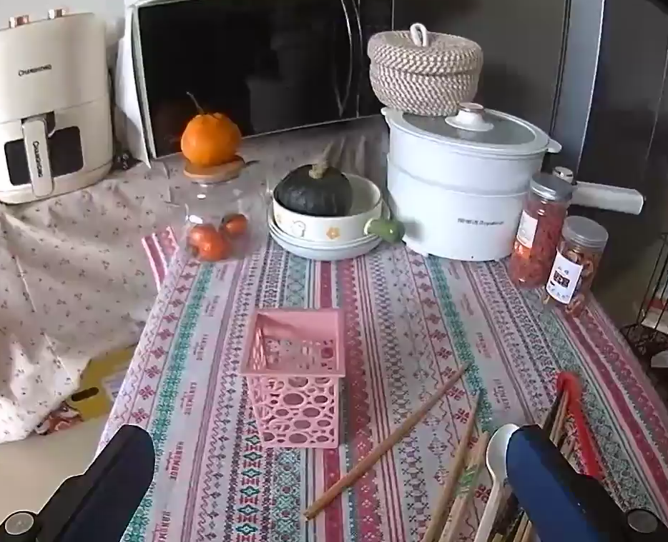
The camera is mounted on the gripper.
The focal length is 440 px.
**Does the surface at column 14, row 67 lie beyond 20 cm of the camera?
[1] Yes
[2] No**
[1] Yes

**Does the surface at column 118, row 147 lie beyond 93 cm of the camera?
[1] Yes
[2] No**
[2] No

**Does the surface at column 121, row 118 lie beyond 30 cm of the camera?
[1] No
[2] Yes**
[2] Yes

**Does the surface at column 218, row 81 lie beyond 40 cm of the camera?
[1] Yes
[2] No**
[1] Yes

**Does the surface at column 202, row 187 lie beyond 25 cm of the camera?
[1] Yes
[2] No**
[1] Yes

